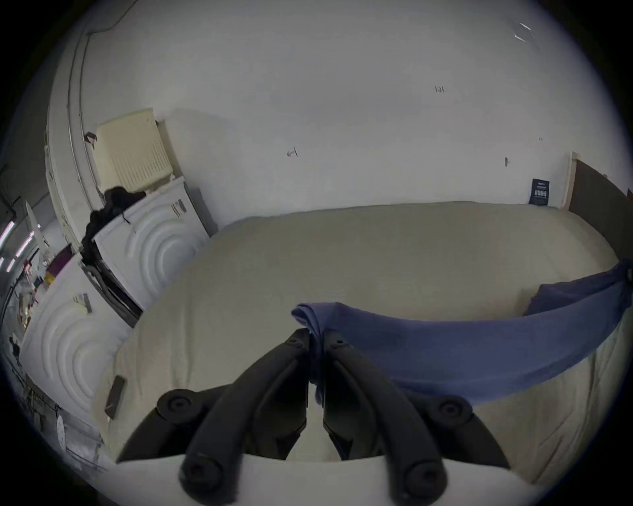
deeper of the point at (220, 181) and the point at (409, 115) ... the point at (220, 181)
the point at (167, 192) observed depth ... 69.8cm
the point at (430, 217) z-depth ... 56.8cm
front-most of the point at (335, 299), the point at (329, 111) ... the point at (335, 299)
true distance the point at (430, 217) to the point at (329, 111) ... 55.2cm
